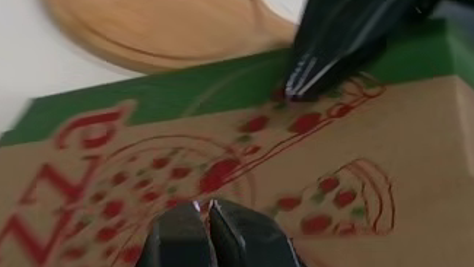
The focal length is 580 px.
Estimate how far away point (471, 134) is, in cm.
15.6
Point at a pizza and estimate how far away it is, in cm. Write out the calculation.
Location: (349, 202)
Edges: (272, 201), (390, 195)
Size in pixels = √((390 - 272)² + (201 - 195)²) = 118 px
True size ≈ 3.3 cm
Distance = focal length · true size / size in pixels = 580 · 3.3 / 118 = 16.2 cm
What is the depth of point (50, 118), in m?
0.28
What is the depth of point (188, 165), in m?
0.20
